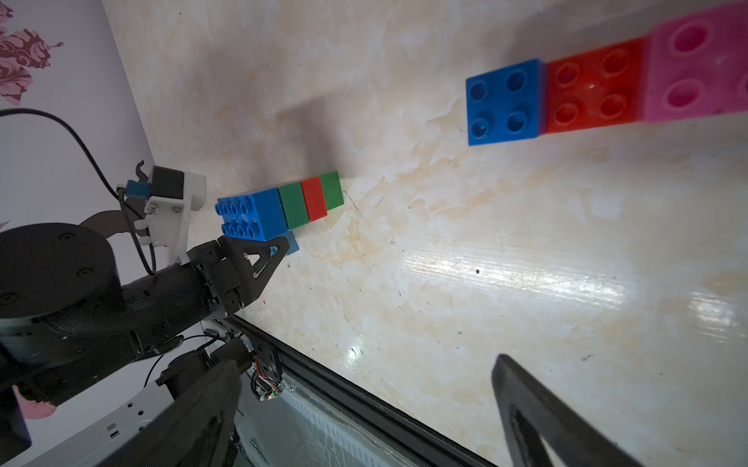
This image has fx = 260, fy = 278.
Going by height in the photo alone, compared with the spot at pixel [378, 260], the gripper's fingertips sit lower.
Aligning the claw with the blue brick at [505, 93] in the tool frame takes 6.4 centimetres right and 8.5 centimetres up.
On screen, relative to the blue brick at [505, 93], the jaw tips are lower.
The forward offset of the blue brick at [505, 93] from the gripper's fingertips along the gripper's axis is 7.4 centimetres.
